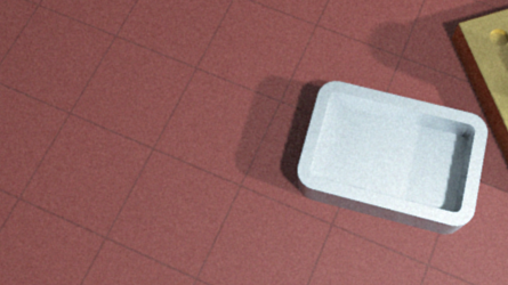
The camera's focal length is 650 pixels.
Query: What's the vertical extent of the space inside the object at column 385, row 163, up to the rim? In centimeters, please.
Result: 1.9 cm
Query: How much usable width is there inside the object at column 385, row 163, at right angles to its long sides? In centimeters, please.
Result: 4.8 cm
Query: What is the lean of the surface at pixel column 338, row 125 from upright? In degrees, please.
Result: 90 degrees
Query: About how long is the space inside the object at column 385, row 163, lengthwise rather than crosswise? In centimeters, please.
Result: 7.7 cm
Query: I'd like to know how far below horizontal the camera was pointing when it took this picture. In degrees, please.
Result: 72 degrees
